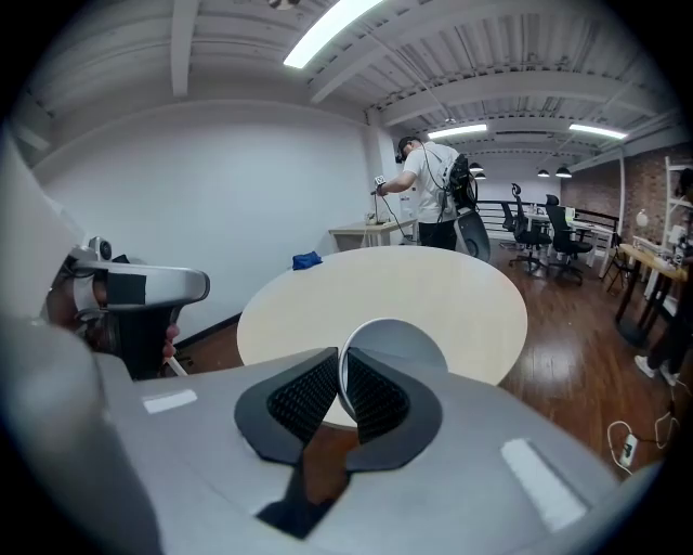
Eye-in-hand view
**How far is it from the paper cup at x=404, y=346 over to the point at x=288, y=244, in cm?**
199

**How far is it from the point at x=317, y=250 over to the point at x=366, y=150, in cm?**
197

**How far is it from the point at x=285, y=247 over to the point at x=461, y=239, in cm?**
179

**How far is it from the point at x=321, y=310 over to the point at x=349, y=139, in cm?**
278

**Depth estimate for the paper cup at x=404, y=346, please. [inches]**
5

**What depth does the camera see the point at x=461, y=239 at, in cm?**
98

